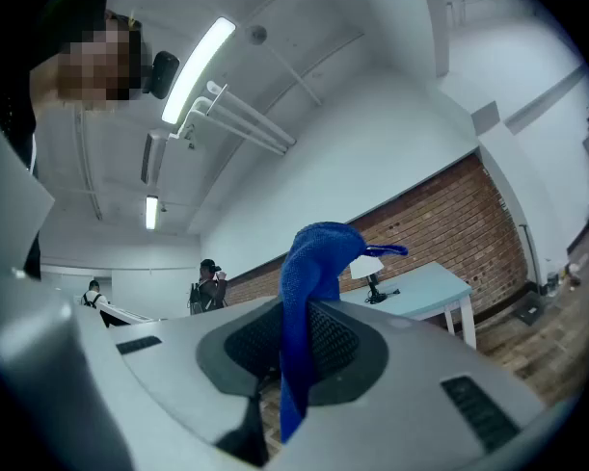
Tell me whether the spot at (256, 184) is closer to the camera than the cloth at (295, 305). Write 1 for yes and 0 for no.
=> 0
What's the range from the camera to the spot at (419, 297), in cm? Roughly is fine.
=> Approximately 57 centimeters.
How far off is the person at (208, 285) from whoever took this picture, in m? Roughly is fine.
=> Approximately 1.57 meters.
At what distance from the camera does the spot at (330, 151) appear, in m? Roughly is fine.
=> Approximately 1.53 meters.
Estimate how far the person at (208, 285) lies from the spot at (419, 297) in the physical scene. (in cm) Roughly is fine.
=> Approximately 195 centimeters.
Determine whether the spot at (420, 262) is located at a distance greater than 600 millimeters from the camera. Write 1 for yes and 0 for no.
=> 1
